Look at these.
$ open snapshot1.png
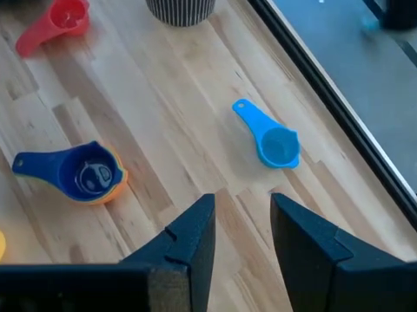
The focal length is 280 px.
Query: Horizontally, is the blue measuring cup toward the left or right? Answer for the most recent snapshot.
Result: right
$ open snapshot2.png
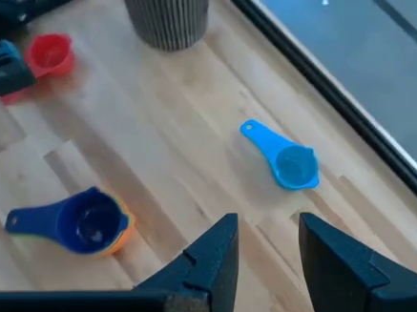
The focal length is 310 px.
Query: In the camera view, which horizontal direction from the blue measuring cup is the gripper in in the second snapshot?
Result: left
